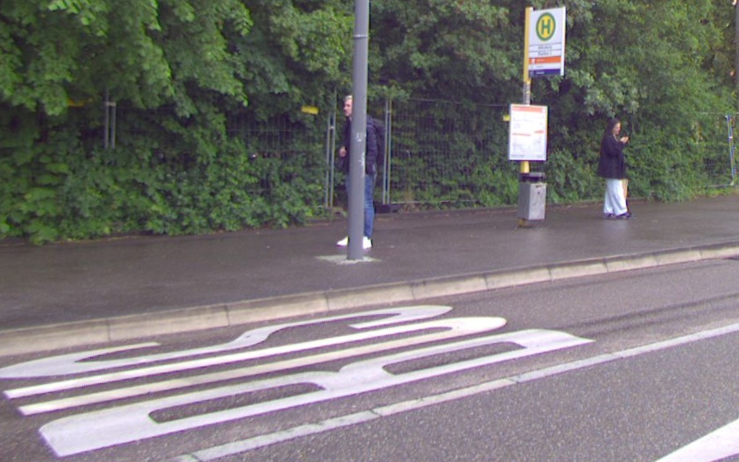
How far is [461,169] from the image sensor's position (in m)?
17.5

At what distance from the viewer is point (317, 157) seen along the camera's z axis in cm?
1440

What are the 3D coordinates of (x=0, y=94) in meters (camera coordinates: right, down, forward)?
(-4.16, -1.53, 10.42)

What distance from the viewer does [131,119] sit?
1285 centimetres

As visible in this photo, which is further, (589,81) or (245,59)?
(589,81)

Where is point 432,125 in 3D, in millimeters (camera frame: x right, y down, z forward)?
(1239, -1992, 16939)

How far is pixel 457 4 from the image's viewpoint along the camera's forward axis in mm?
13889

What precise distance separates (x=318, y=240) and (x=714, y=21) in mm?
14582

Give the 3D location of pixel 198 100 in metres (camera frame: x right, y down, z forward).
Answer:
(-2.47, -1.86, 13.00)

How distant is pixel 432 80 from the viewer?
14.8 meters

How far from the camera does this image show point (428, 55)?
14703 mm

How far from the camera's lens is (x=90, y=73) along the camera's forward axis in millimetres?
11321

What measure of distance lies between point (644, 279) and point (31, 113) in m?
8.06

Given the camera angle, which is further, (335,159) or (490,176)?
(490,176)

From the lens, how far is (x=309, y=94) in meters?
13.8

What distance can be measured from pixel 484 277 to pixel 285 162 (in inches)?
221

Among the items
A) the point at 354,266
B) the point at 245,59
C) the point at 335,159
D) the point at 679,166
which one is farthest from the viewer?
the point at 679,166

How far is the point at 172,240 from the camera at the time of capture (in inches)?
483

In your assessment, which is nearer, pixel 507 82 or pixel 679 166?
pixel 507 82

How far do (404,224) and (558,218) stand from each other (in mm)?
2712

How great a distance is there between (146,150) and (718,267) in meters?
7.80

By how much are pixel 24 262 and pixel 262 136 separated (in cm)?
500

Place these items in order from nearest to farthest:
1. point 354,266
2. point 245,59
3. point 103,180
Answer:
point 354,266 < point 103,180 < point 245,59
